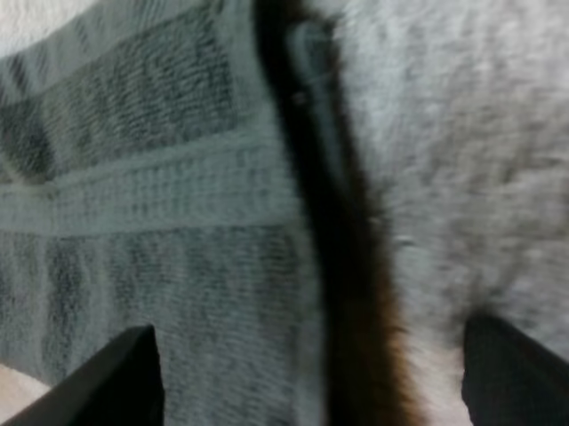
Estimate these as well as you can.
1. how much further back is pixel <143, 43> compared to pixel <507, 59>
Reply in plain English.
That's about 56mm.
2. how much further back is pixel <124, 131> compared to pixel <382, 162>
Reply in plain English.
That's about 53mm.
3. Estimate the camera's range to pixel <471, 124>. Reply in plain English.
About 101mm from the camera.
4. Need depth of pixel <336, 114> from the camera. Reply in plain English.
It's roughly 119mm from the lens.
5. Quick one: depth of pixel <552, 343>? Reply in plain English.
Pixel <552, 343> sits about 104mm away.
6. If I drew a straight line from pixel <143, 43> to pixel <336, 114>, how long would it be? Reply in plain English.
roughly 64mm
